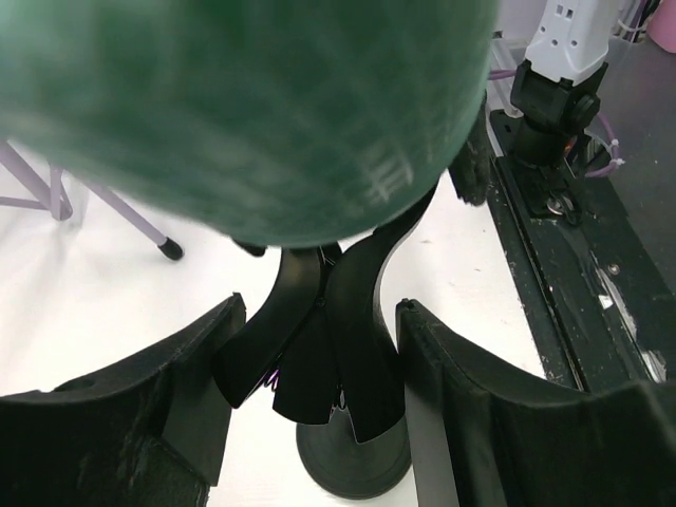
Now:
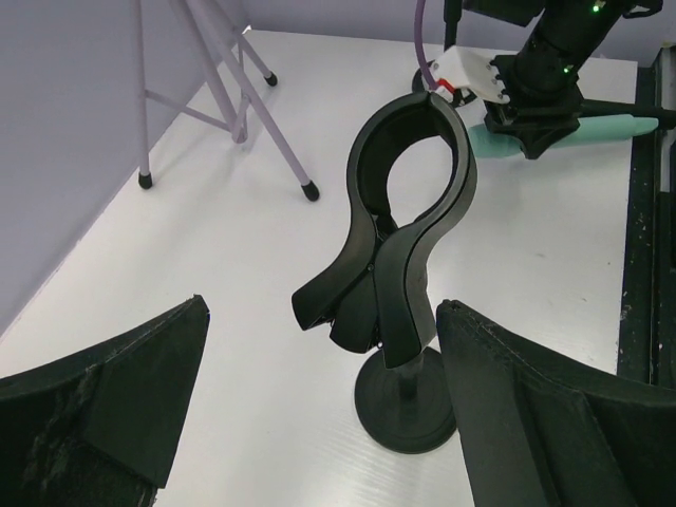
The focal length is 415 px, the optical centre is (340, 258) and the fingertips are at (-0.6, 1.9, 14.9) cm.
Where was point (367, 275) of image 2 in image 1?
[316, 311]
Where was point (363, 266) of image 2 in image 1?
[311, 302]
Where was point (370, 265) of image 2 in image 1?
[319, 299]
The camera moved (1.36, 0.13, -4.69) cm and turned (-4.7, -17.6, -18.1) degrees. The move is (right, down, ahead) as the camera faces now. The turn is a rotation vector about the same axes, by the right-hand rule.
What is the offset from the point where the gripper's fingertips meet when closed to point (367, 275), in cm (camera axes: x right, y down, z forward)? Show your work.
Same point in image 1: (316, 311)
Lens distortion: small
Corrected for the turn = (316, 311) rotated by (4.7, 17.6, 18.1) degrees = (433, 288)
Disparity in x = 433 - 367 = 66 px
Pixels from centre = 433 - 340 = 93 px
Depth = (focal length × move right - pixels from centre × move ahead) / disparity = (415 × 1.36 - 93 × (-4.69)) / 66 = (564.4 - (-436.17)) / 66 = 1000.57 / 66 = 15.2 cm
Right of the camera = (x - centre x) × depth / focal length = (367 - 340) × 15.2 / 415 = 1.0 cm
Down from the camera = (y - centre y) × depth / focal length = (275 - 258) × 15.2 / 415 = 0.6 cm
From the fingertips = (right, down, depth) - fingertips = (1.0, 0.6, 15.2) - (-0.6, 1.9, 14.9) = (1.6, -1.3, 0.3) cm
Between the fingers? maybe
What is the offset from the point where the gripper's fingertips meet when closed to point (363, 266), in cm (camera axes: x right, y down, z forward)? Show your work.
Same point in image 1: (311, 302)
Lens distortion: small
Corrected for the turn = (311, 302) rotated by (4.7, 17.6, 18.1) degrees = (431, 278)
Disparity in x = 431 - 363 = 68 px
Pixels from centre = 431 - 340 = 91 px
Depth = (focal length × move right - pixels from centre × move ahead) / disparity = (415 × 1.36 - 91 × (-4.69)) / 68 = (564.4 - (-426.79)) / 68 = 991.19 / 68 = 14.6 cm
Right of the camera = (x - centre x) × depth / focal length = (363 - 340) × 14.6 / 415 = 0.8 cm
Down from the camera = (y - centre y) × depth / focal length = (266 - 258) × 14.6 / 415 = 0.3 cm
From the fingertips = (right, down, depth) - fingertips = (0.8, 0.3, 14.6) - (-0.6, 1.9, 14.9) = (1.4, -1.6, -0.3) cm
Between the fingers? maybe
